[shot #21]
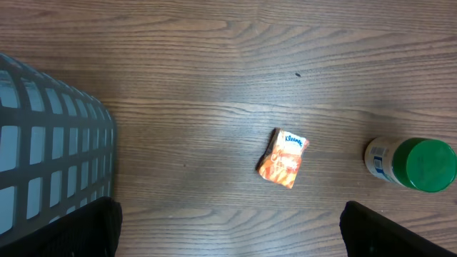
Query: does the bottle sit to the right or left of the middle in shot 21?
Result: right
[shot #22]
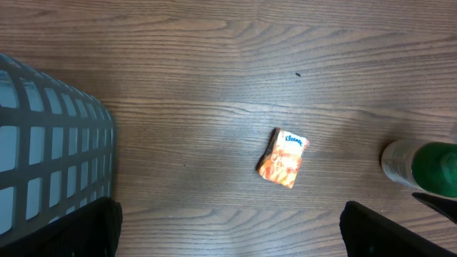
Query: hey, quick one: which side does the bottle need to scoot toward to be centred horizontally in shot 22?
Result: left
